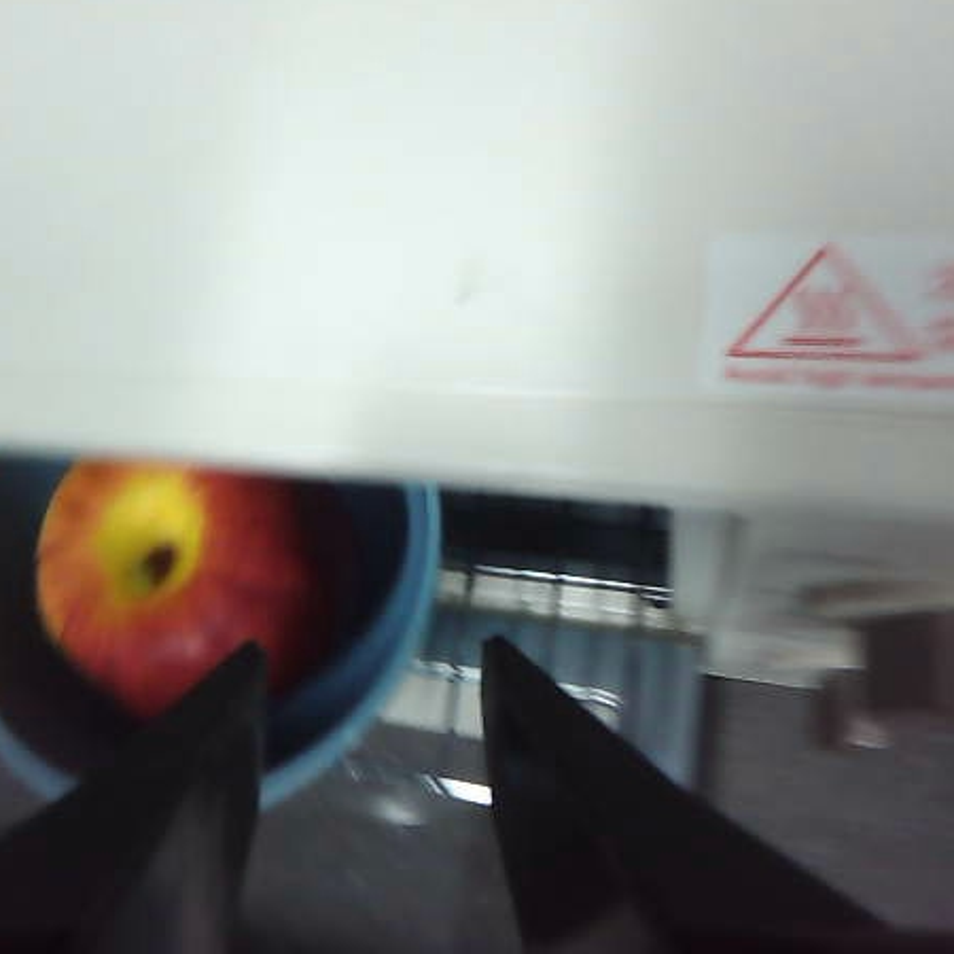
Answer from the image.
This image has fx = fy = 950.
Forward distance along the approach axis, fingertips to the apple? 3.4 inches.
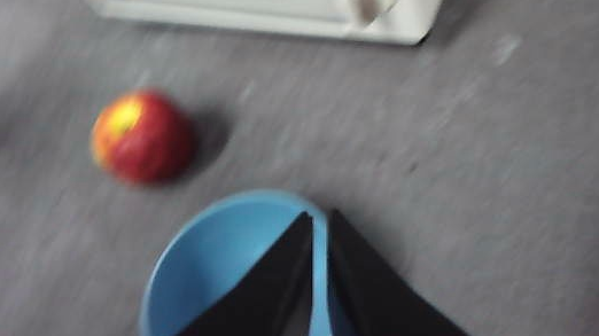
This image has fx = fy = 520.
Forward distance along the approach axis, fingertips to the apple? 9.4 inches.
